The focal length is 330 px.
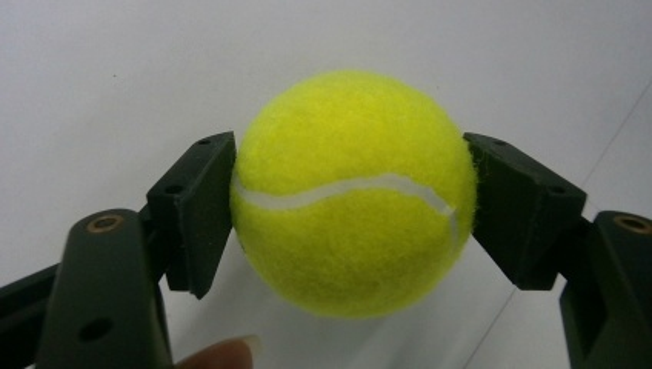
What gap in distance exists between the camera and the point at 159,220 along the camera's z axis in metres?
0.075

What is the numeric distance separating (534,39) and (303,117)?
161 millimetres

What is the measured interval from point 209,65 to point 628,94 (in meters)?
0.215

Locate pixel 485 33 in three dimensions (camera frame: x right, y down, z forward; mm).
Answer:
(84, -79, 173)

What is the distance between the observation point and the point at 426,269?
0.278 feet

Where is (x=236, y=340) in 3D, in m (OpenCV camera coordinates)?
(-0.032, 0.057, 0.121)

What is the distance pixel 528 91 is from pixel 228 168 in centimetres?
15.4

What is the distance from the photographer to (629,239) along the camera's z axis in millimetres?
66

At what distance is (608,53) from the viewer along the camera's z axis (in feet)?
0.596

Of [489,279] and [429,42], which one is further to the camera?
[429,42]

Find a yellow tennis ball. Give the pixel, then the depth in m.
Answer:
(354, 254), 0.080 m

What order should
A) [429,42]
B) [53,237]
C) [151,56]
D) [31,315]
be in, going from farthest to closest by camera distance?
[429,42]
[151,56]
[53,237]
[31,315]

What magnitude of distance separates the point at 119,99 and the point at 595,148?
0.731 ft

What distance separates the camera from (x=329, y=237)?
0.080 metres

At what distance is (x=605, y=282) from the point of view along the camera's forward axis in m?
0.062

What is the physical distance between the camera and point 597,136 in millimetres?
167

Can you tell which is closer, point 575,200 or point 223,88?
point 575,200

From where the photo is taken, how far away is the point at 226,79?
14.5 centimetres
